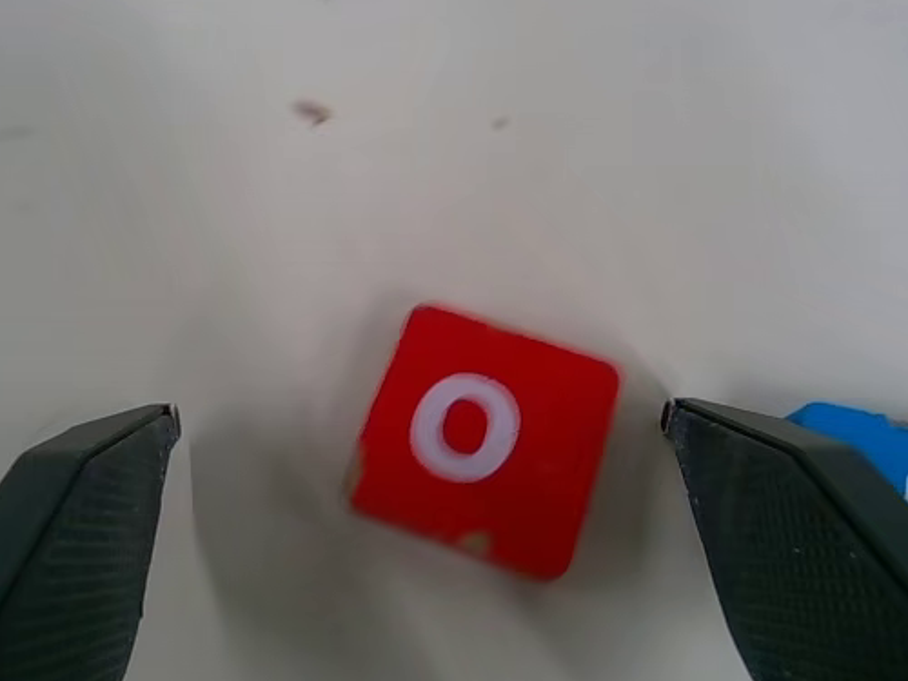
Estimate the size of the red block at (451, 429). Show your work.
Physical size ≈ 3.2 cm
Edge pixels: (373, 403), (595, 477)
Size in the image = √((595 - 373)² + (477 - 403)²) = 234 px
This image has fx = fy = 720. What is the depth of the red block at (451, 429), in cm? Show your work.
Distance = focal length × physical size / size in the image = 720 × 3.2 / 234 = 9.8 cm
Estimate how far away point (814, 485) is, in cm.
6.8
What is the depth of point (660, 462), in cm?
10.3
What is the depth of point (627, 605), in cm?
9.7
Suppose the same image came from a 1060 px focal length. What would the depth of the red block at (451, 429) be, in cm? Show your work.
Distance = focal length × physical size / size in the image = 1060 × 3.2 / 234 = 14.5 cm
